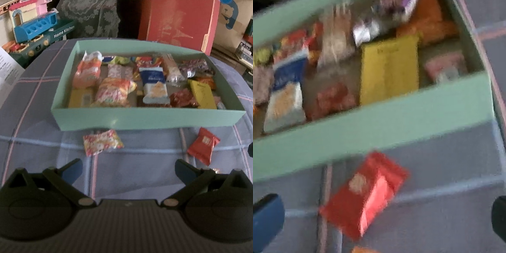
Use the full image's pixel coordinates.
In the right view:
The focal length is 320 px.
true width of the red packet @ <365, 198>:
3.7 centimeters
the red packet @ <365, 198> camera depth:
24.4 centimeters
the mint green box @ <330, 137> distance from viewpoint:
26.9 centimeters
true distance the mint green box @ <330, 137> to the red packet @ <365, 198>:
6.0 centimeters
